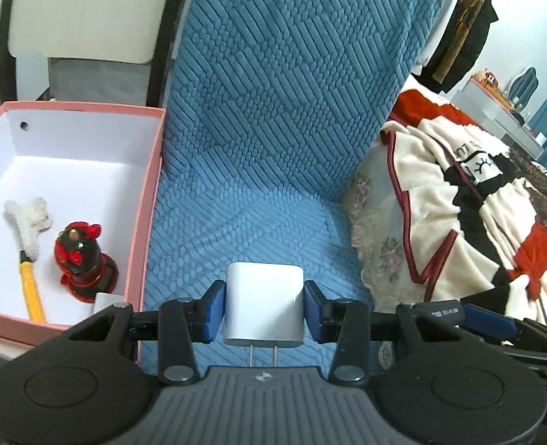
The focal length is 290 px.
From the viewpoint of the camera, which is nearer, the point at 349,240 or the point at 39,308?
the point at 39,308

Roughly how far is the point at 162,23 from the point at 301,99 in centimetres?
24.5

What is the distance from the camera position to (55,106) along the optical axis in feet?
1.108

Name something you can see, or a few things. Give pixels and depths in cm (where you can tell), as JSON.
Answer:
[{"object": "red-black figurine", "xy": [85, 263], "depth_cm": 26.8}, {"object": "pink box", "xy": [145, 209]}, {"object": "white charger", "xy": [263, 304], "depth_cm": 13.9}, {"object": "yellow-handled brush", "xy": [28, 248], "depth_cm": 27.8}]

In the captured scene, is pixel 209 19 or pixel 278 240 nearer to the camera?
pixel 209 19

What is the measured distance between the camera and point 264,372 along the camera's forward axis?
2.43 inches

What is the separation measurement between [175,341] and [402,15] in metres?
0.494

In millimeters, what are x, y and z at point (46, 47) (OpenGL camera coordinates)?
(-373, 289, -297)

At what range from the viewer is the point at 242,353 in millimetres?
331

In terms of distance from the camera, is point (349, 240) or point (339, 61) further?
point (349, 240)

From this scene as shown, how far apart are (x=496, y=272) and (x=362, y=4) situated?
1.395 feet

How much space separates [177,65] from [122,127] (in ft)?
0.438

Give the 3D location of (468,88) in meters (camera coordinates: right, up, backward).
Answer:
(1.495, 1.015, -1.665)

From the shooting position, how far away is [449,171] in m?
0.434

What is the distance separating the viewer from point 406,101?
53.5 centimetres

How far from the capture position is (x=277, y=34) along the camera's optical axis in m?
0.348

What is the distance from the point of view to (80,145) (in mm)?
404

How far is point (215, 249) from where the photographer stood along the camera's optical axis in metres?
0.413
